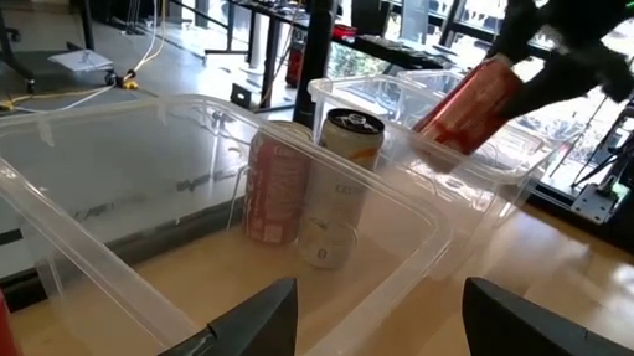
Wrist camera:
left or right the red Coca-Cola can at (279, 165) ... Left
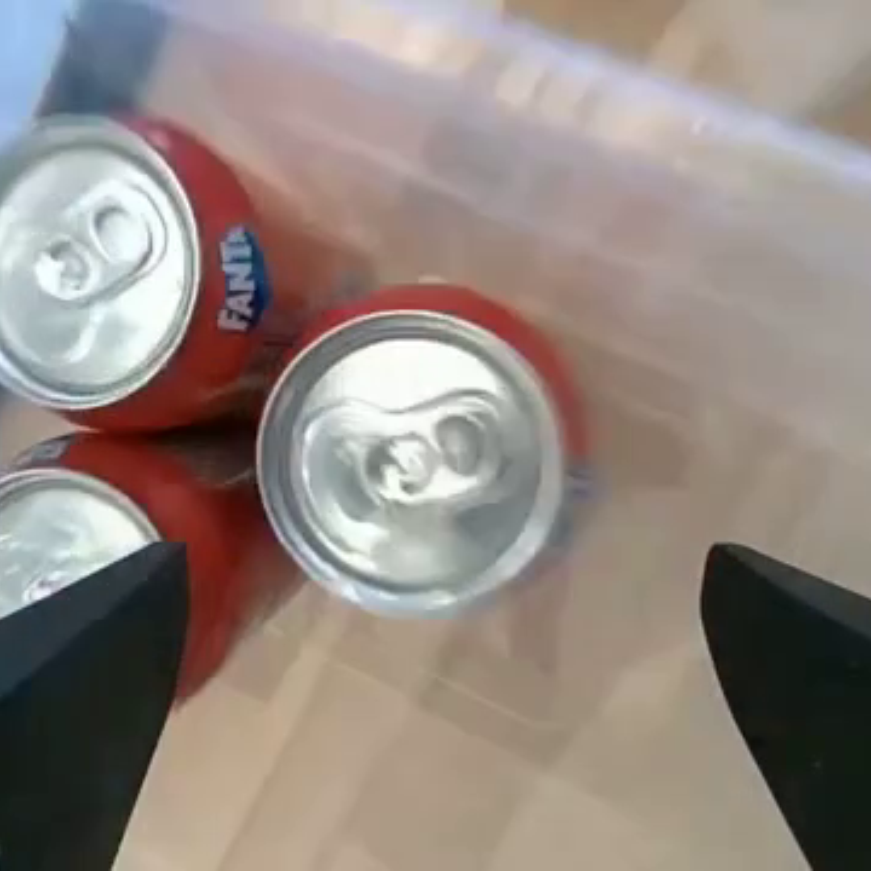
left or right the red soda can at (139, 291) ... Left
